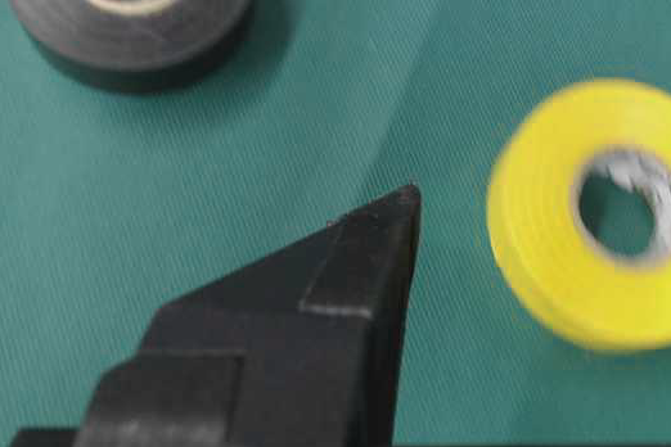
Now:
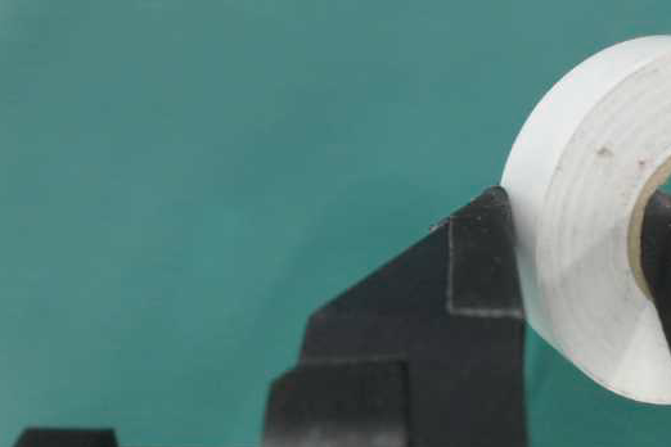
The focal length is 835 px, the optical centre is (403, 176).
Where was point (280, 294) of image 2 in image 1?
out of view
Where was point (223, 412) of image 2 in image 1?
out of view
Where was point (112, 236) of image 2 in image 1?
out of view
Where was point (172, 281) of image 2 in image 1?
out of view
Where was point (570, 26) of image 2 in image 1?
out of view
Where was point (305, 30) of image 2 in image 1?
out of view
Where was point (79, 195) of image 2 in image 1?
out of view
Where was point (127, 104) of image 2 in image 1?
out of view
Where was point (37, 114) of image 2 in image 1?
out of view
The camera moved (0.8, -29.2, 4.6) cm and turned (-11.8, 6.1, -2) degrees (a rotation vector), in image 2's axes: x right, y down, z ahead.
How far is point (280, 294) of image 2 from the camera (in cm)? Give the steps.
Match in image 1: out of view, so can't triangulate
Depth: about 22.2 cm
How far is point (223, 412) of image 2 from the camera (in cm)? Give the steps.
Match in image 1: out of view, so can't triangulate
Depth: about 21.5 cm
